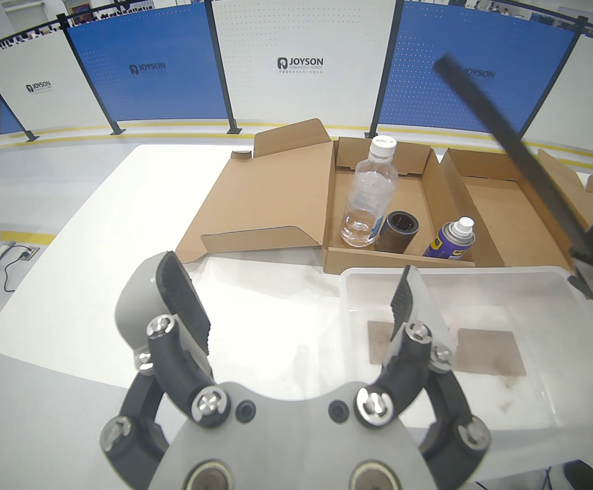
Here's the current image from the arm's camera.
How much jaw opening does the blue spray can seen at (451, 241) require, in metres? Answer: around 0.045 m
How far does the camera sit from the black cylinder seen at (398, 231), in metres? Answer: around 0.329 m
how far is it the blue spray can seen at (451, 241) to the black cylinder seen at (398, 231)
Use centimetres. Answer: around 7.0 cm
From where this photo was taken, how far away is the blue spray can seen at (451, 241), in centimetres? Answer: around 28.8 cm
